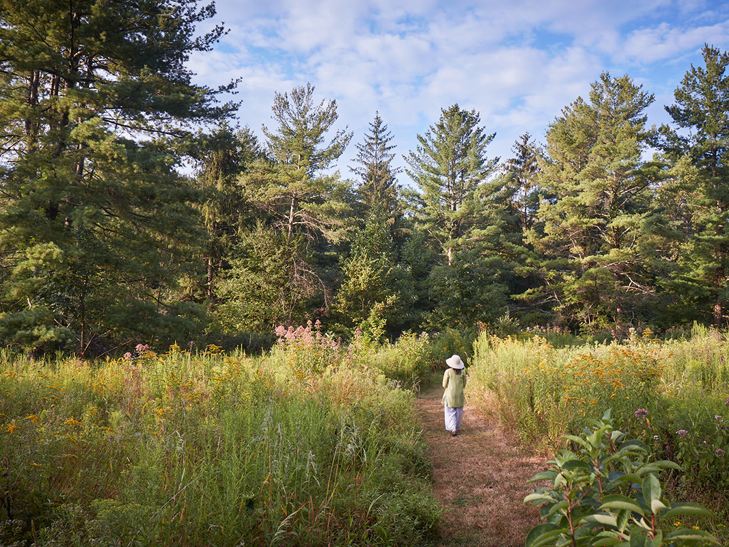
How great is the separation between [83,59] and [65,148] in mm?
2836

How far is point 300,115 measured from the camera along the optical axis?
755 inches

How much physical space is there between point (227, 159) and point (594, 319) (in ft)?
66.0

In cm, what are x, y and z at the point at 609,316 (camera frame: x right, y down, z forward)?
(1263, 223, 1917)

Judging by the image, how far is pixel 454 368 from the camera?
20.5 feet

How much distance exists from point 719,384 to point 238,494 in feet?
18.7

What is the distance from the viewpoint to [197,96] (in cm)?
1254

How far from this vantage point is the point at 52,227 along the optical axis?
10.0m

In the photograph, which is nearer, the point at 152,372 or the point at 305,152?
the point at 152,372

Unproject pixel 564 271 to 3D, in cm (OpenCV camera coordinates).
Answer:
(1109, -13, 2074)

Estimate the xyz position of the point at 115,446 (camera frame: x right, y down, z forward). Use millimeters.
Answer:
(-2091, 1456, 3324)

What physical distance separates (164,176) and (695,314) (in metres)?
23.3

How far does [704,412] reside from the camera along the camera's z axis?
356 cm

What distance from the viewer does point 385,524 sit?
2976 millimetres

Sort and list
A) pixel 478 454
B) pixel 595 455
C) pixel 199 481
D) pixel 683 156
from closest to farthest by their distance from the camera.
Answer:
pixel 595 455, pixel 199 481, pixel 478 454, pixel 683 156

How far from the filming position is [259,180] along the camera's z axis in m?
19.0

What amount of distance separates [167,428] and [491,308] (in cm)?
1260

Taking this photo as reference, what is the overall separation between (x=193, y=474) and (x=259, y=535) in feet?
1.99

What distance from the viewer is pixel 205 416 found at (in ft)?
13.4

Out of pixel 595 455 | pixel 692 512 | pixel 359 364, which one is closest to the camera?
pixel 692 512

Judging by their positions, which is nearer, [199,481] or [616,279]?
[199,481]

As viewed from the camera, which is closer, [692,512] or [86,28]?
[692,512]

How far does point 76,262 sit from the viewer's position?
9.67m
